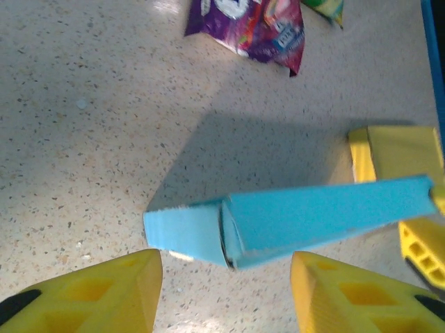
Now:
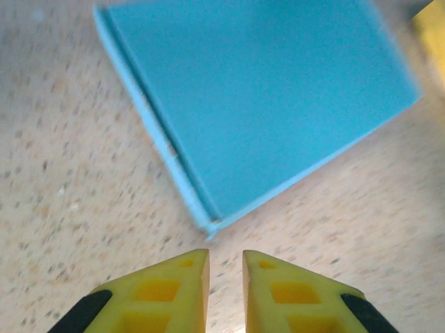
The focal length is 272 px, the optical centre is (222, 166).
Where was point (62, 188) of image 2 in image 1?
[79, 242]
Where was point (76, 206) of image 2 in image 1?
[88, 257]
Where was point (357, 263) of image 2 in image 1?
[270, 313]
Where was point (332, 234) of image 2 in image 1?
[258, 290]
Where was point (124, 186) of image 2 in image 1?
[123, 245]
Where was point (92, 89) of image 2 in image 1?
[112, 168]
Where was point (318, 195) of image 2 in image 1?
hidden
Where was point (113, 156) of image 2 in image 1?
[119, 221]
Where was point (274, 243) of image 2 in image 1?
[218, 294]
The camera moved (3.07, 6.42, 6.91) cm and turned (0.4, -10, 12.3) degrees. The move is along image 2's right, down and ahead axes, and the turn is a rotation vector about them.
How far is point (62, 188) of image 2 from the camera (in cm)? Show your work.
In image 1: (79, 242)
Lens distortion: small
With the camera's turn undone = (79, 242) rotated by (-0.4, 10, -12.3) degrees = (152, 261)
Shift in x = 152 - 62 = 90 px
Pixels from centre = 152 - 222 = -70 px
Depth = (focal length * move right - pixels from centre * move ahead) / shift = (272 * 3.07 - (-70) * 6.91) / 90 = (835.04 - (-483.7)) / 90 = 1318.74 / 90 = 14.7 cm
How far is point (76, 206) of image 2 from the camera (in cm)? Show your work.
In image 1: (88, 257)
Lens distortion: small
With the camera's turn undone = (88, 257) rotated by (-0.4, 10, -12.3) degrees = (163, 274)
Shift in x = 163 - 76 = 87 px
Pixels from centre = 163 - 222 = -59 px
Depth = (focal length * move right - pixels from centre * move ahead) / shift = (272 * 3.07 - (-59) * 6.91) / 87 = (835.04 - (-407.69)) / 87 = 1242.73 / 87 = 14.3 cm
